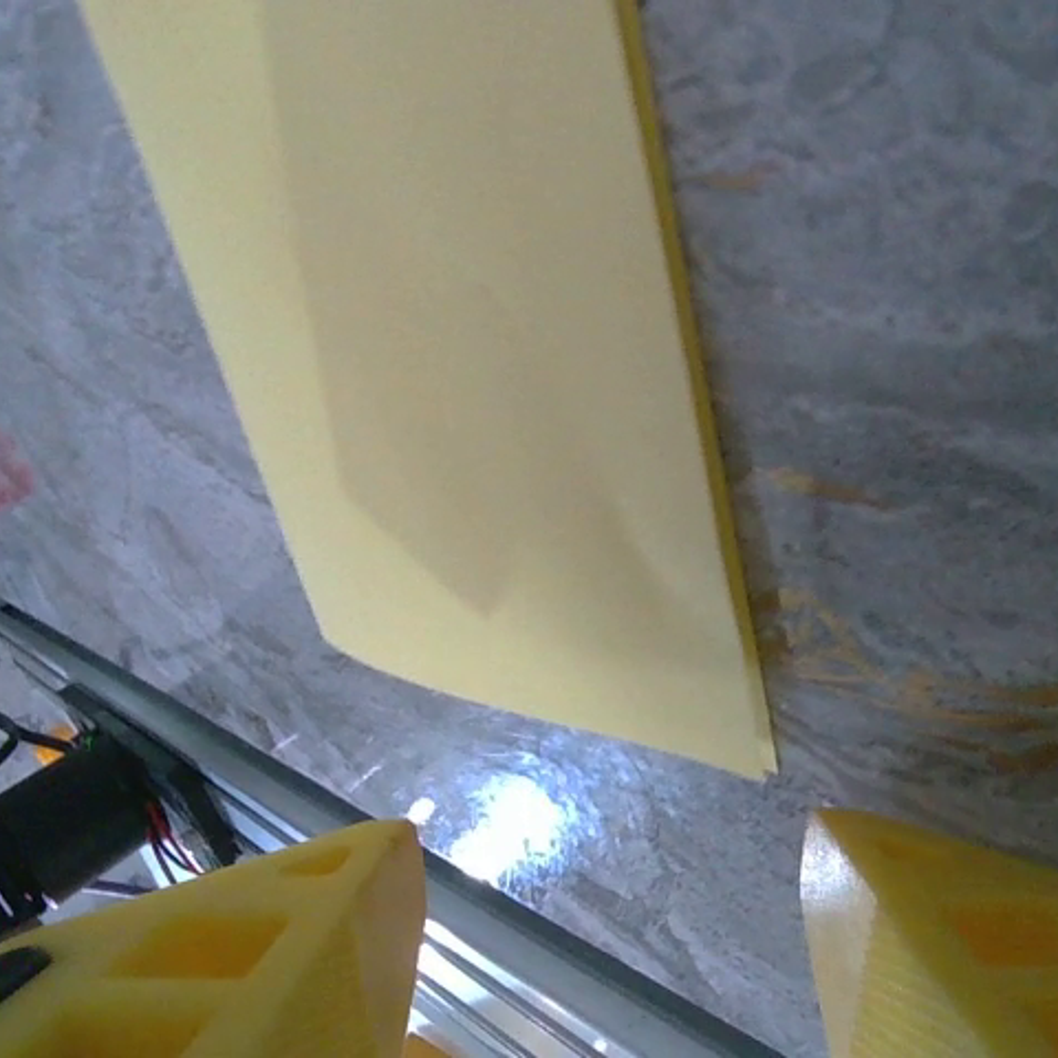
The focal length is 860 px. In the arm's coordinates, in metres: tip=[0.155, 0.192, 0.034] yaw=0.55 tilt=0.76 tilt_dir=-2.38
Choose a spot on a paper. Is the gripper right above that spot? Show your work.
Paper: at (422, 230)
Going straight down, the gripper lands at: (730, 743)
Error right in the image ≈ -0.045 m
Error up in the image ≈ 0.055 m
Image right, in the arm's axes = (cos(yaw), sin(yaw)) = (cos(0.55), sin(0.55)) = (0.853, 0.523)
Image up, in the arm's axes = (-sin(yaw), cos(yaw)) = (-0.523, 0.853)
Move = error right * image right + error up * image up = -0.045 * (0.853, 0.523) + 0.055 * (-0.523, 0.853) = (-0.067, 0.023) m
Target = tip + move = (0.155, 0.192) + (-0.067, 0.023) = (0.088, 0.215) m
Distance to move = sqrt((-0.067)^2 + 0.023^2) = 0.071 m
Lined up (within 0.02 m)? 0.071 >= 0.02, so no
